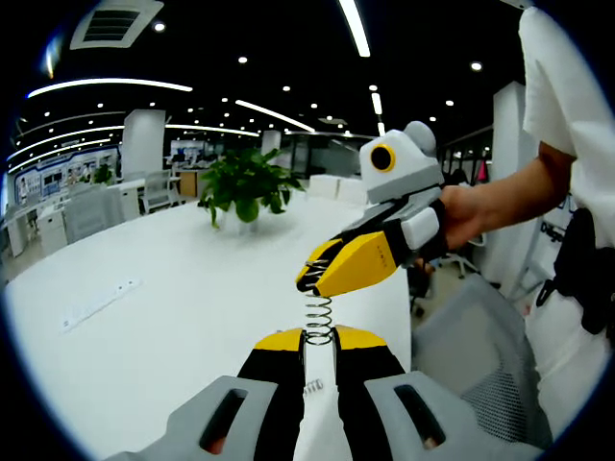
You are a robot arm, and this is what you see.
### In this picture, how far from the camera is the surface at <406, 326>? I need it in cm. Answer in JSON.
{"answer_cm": 34.1}

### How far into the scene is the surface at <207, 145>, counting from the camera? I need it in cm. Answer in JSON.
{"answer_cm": 540.4}

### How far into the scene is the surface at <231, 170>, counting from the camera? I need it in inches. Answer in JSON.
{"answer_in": 23.5}

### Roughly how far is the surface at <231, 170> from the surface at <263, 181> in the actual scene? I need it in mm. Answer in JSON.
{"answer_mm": 116}

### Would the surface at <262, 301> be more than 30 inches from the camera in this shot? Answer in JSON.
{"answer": false}

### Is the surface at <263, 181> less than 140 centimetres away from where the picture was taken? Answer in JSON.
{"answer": true}

